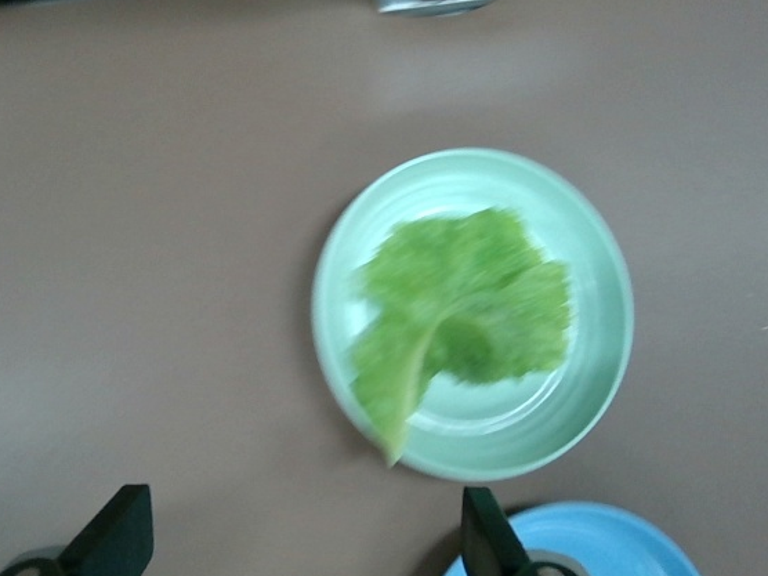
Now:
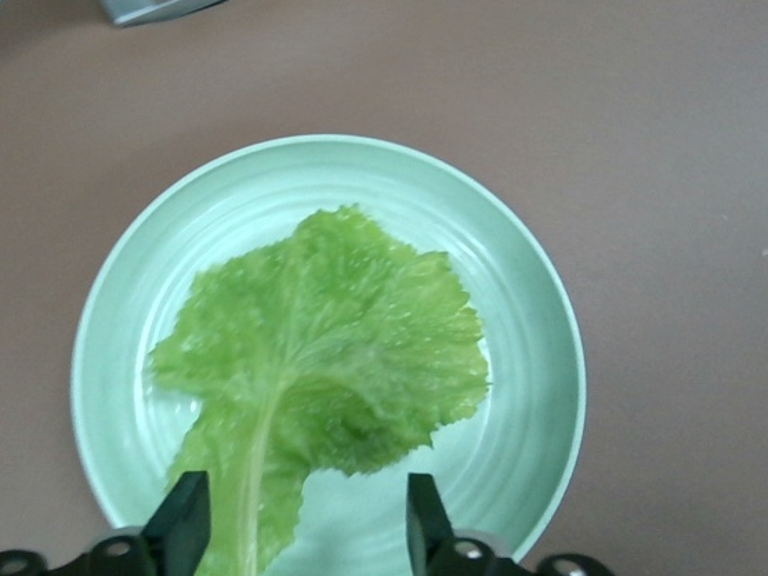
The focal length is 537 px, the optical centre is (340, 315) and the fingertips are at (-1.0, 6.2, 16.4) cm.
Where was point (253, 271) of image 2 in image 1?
[433, 233]
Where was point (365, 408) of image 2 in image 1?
[485, 347]
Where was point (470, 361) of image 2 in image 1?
[556, 339]
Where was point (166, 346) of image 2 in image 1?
[368, 266]
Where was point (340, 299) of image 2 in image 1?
[488, 271]
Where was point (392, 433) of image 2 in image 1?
[499, 368]
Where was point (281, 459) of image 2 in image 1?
[427, 360]
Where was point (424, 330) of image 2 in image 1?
[536, 310]
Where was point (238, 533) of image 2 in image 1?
[401, 397]
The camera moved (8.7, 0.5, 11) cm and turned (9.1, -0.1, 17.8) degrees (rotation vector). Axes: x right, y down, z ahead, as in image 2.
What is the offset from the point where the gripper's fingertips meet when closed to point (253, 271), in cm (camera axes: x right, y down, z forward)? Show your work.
Same point in image 1: (433, 233)
Lens distortion: small
Corrected for the turn = (433, 233) rotated by (-9.1, 0.1, -17.8) degrees = (416, 293)
Shift in x = 416 - 253 = 163 px
Pixels from centre = 416 - 340 = 76 px
Depth = (focal length * move right - pixels from centre * move ahead) / shift = (537 * 8.7 - 76 * 11) / 163 = (4671.9 - 836) / 163 = 3835.9 / 163 = 23.5 cm
Right of the camera = (x - centre x) * depth / focal length = (253 - 340) * 23.5 / 537 = -3.8 cm
Down from the camera = (y - centre y) * depth / focal length = (271 - 315) * 23.5 / 537 = -1.9 cm
Offset = (right, down, depth) - fingertips = (-3.8, -1.9, 23.5) - (-1.0, 6.2, 16.4) = (-2.8, -8.1, 7.1) cm
Between the fingers? no
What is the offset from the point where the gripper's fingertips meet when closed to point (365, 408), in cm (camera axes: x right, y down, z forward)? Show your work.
Same point in image 1: (485, 347)
Lens distortion: small
Corrected for the turn = (485, 347) rotated by (-9.1, 0.1, -17.8) degrees = (504, 385)
Shift in x = 504 - 365 = 139 px
Pixels from centre = 504 - 340 = 164 px
Depth = (focal length * move right - pixels from centre * move ahead) / shift = (537 * 8.7 - 164 * 11) / 139 = (4671.9 - 1804) / 139 = 2867.9 / 139 = 20.6 cm
Right of the camera = (x - centre x) * depth / focal length = (365 - 340) * 20.6 / 537 = 1.0 cm
Down from the camera = (y - centre y) * depth / focal length = (408 - 315) * 20.6 / 537 = 3.6 cm
Offset = (right, down, depth) - fingertips = (1.0, 3.6, 20.6) - (-1.0, 6.2, 16.4) = (2.0, -2.6, 4.2) cm
Between the fingers? no
